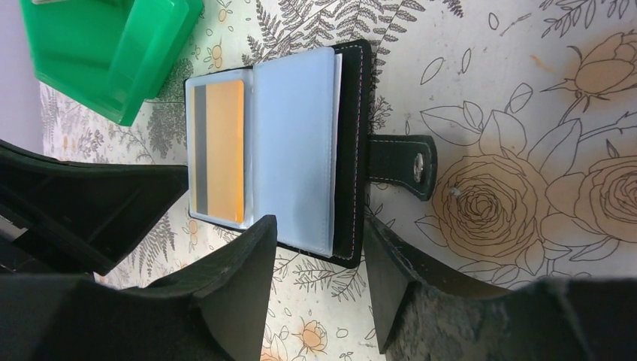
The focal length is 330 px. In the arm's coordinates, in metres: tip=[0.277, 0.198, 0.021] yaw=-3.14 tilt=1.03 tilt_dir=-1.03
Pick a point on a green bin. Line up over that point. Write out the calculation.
Green bin: pixel (104, 43)
Spot straight below the gripper: (327, 222)
Gap right in the image: about -0.230 m
Gap up in the image: about 0.134 m
Image right, in the arm's axes = (cos(yaw), sin(yaw)) = (cos(-3.14), sin(-3.14)) = (-1.000, -0.002)
Image up, in the arm's axes = (-sin(yaw), cos(yaw)) = (0.002, -1.000)
Move = gap right * image right + gap up * image up = -0.230 * (-1.000, -0.002) + 0.134 * (0.002, -1.000) = (0.230, -0.134) m
New position = tip + move = (0.277, 0.198) + (0.230, -0.134) = (0.507, 0.064) m
Distance to move = sqrt(0.230^2 + (-0.134)^2) = 0.266 m
Lined up to begin with (within 0.02 m)? 0.266 >= 0.02, so no
